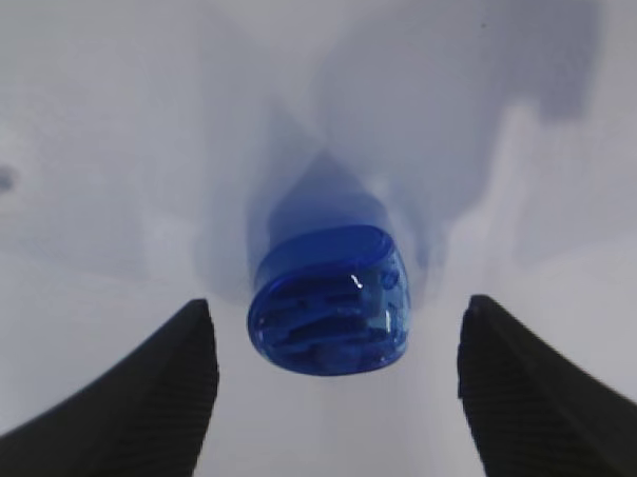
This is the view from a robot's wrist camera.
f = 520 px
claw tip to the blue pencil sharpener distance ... 0.9 centimeters
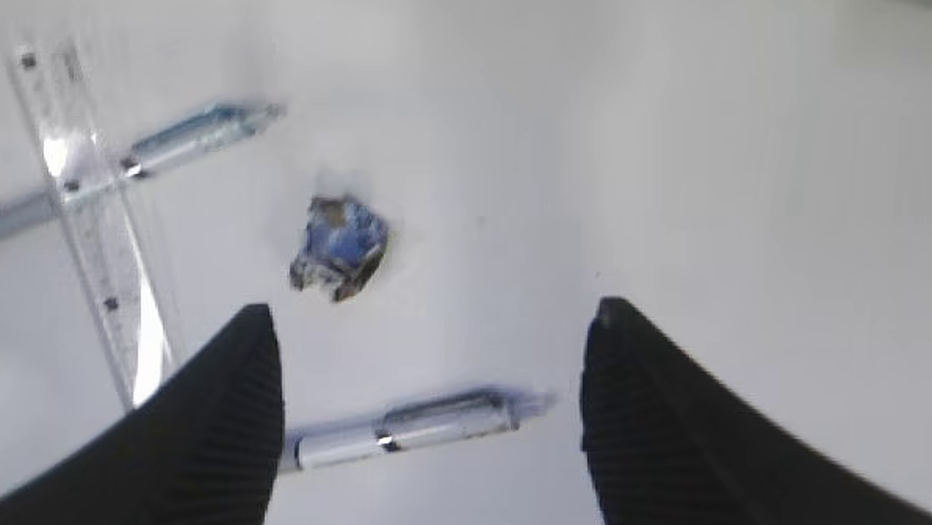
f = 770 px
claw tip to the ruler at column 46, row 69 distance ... 24.7 centimeters
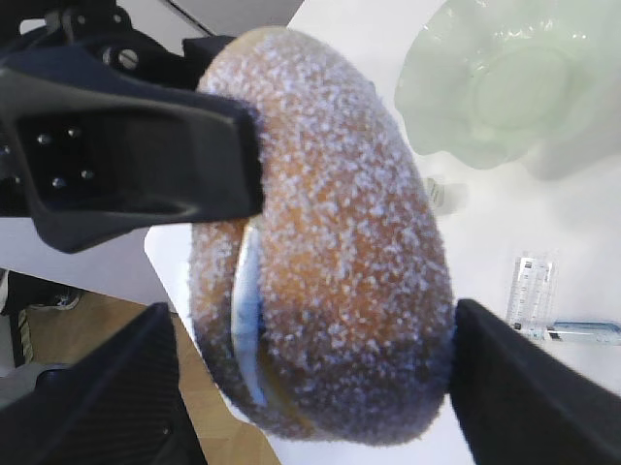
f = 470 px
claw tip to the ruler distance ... 32.4 centimeters
